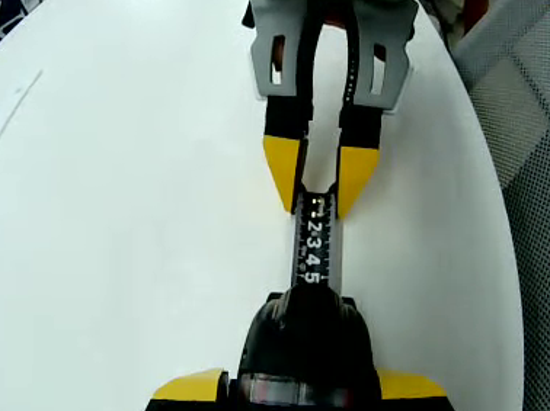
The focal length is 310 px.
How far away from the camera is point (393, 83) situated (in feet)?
0.468

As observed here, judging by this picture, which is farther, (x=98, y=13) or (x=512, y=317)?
(x=98, y=13)

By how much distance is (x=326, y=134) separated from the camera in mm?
224

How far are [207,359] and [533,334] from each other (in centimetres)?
22.6

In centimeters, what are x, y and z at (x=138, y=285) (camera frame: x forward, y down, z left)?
(18.6, 5.1, 9.1)

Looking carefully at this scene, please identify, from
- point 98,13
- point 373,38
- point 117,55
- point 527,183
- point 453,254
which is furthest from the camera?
point 98,13

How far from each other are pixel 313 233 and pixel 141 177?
14.1 cm

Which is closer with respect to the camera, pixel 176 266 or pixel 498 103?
pixel 176 266

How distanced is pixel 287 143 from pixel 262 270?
7.6cm

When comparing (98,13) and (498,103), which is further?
(98,13)

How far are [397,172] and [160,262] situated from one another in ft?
0.565

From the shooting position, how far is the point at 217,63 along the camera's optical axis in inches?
11.25

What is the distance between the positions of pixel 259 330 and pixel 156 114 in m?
0.231

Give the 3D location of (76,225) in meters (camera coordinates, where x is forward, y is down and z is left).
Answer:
(0.216, 0.014, 0.164)

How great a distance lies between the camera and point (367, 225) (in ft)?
0.613

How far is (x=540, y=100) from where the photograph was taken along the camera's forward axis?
0.589ft

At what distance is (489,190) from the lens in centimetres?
18.7

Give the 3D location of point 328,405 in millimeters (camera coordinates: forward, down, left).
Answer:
(71, 55, -13)

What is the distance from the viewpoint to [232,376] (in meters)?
0.154

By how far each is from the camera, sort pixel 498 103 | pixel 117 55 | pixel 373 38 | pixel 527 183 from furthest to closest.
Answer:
pixel 117 55 > pixel 498 103 > pixel 527 183 > pixel 373 38

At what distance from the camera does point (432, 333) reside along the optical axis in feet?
0.493

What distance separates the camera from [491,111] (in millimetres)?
236

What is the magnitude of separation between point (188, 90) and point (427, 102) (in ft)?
0.707
